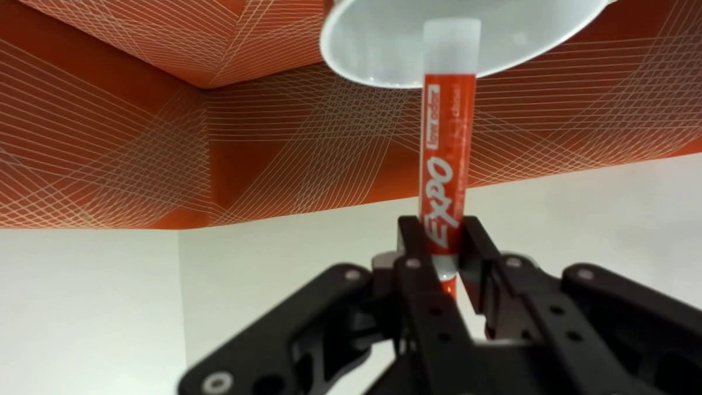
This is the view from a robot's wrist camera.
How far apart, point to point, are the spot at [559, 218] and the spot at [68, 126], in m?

1.071 meters.

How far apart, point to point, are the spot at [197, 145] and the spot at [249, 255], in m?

0.406 meters.

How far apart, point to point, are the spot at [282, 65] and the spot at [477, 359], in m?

1.021 meters.

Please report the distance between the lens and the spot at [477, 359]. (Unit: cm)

7.9 centimeters.

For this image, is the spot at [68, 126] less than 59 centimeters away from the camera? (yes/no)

No.

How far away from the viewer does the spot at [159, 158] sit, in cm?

98.0 centimeters.

